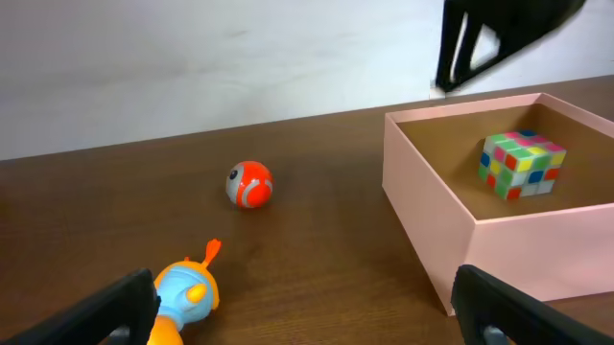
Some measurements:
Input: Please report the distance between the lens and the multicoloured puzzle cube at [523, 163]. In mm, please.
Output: 331
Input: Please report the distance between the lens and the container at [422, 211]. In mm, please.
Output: 287
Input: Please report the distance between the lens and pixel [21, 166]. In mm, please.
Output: 586
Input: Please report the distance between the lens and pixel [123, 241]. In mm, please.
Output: 377
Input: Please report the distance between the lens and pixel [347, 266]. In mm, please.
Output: 309
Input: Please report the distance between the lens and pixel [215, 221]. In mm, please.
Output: 389
